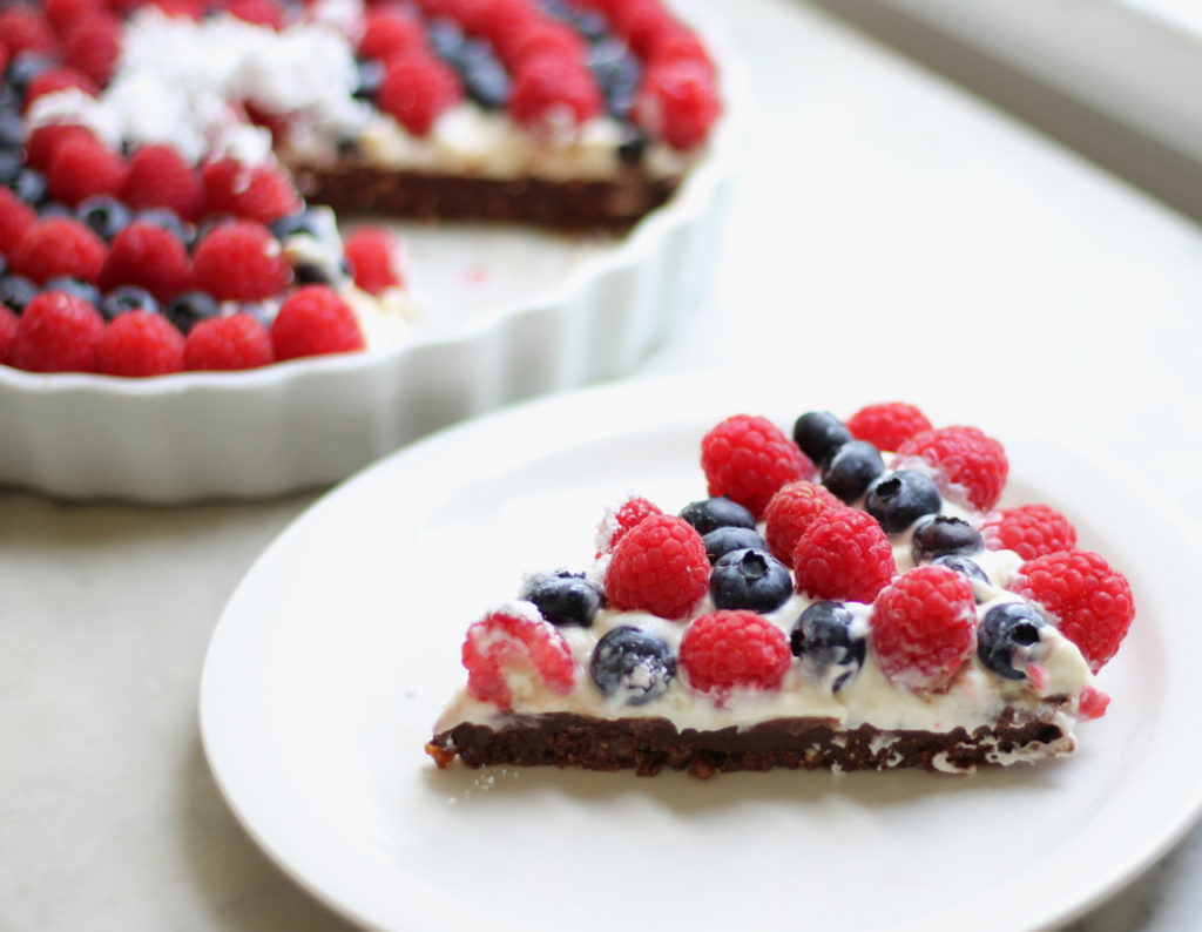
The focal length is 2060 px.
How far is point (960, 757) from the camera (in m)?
0.371
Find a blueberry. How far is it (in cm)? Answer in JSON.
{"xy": [633, 666], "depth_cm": 36.5}
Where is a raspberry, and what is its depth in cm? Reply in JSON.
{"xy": [923, 627], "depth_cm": 35.7}
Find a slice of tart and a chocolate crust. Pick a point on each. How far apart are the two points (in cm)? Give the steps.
Slice of tart: pixel (802, 620), depth ≈ 36.6 cm
Chocolate crust: pixel (743, 745), depth ≈ 37.3 cm
Offset in the image plane ≈ 2.5 cm
Depth offset = 37.3 − 36.6 = 0.7 cm
Straight-line distance = √(offset in the image plane² + depth offset²) = √(2.5² + 0.7²) = 2.6 cm
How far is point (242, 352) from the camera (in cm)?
44.1
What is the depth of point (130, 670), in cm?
41.2
